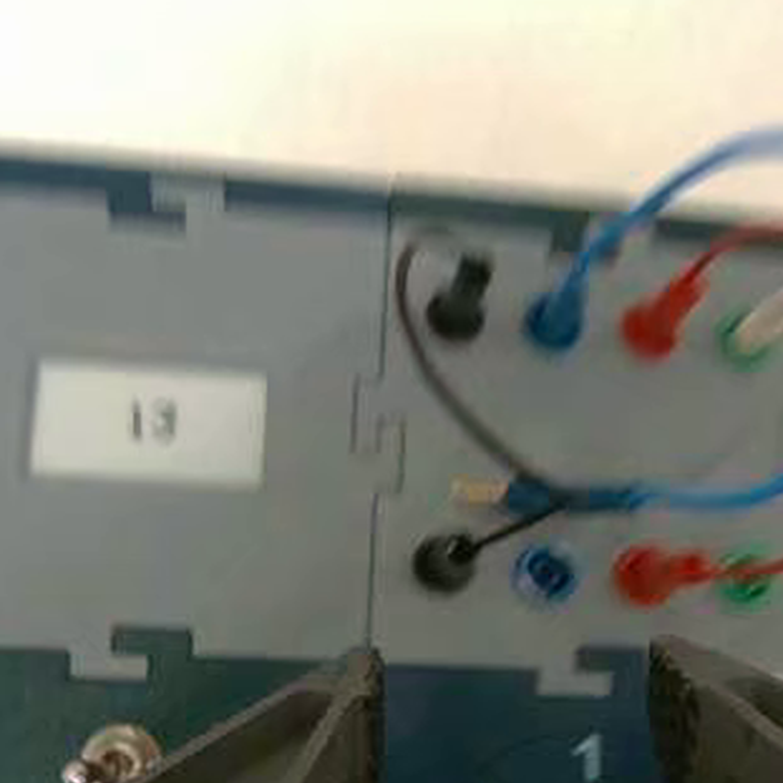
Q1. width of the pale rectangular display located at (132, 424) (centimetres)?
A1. I'd estimate 2.5 cm.

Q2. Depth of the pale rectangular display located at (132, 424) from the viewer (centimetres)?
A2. Approximately 23.6 cm.

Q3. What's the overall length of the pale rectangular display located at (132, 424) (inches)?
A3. 1.9 in or so.

